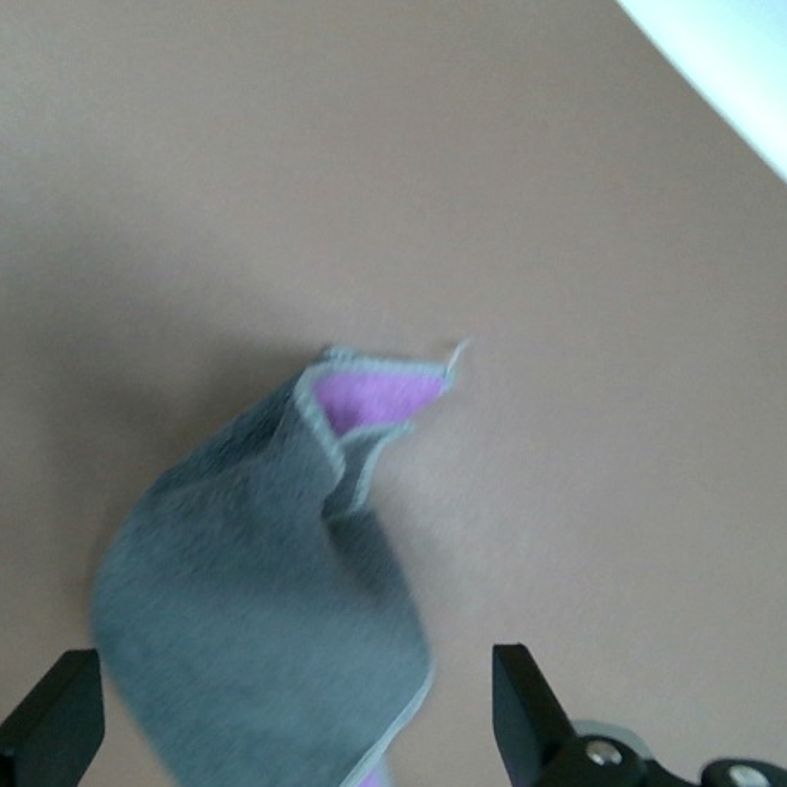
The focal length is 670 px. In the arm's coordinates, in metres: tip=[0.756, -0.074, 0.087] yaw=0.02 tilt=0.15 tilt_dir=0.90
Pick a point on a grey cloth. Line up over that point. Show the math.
Grey cloth: pixel (261, 642)
Spot straight below the gripper: (291, 579)
Gap right in the image: about -0.011 m
Gap up in the image: about -0.023 m
Image right, in the arm's axes = (cos(yaw), sin(yaw)) = (cos(0.02), sin(0.02)) = (1.000, 0.020)
Image up, in the arm's axes = (-sin(yaw), cos(yaw)) = (-0.020, 1.000)
Move = gap right * image right + gap up * image up = -0.011 * (1.000, 0.020) + (-0.023) * (-0.020, 1.000) = (-0.011, -0.023) m
Target = tip + move = (0.756, -0.074) + (-0.011, -0.023) = (0.745, -0.097) m
Length of the move = sqrt((-0.011)^2 + (-0.023)^2) = 0.025 m
Lined up before moving (within 0.02 m)? 0.025 >= 0.02, so no
